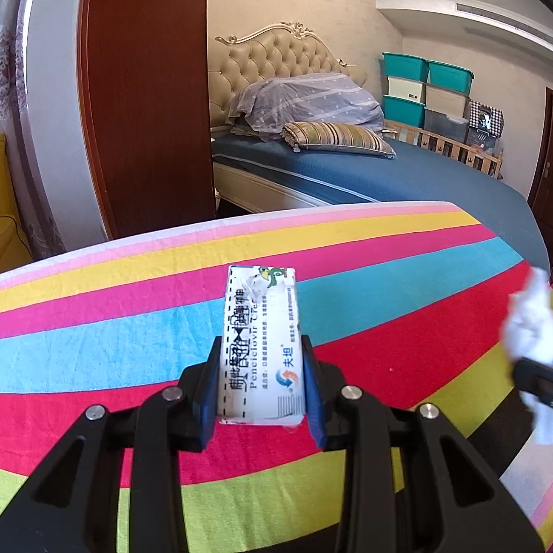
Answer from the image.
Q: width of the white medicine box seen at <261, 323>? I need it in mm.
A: about 32 millimeters
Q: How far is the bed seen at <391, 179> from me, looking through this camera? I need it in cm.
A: about 87.1 centimeters
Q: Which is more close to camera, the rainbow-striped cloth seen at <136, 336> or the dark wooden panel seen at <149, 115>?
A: the rainbow-striped cloth
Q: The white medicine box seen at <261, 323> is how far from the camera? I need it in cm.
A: about 11.0 centimeters
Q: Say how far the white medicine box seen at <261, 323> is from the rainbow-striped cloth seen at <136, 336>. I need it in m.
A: about 0.115 meters
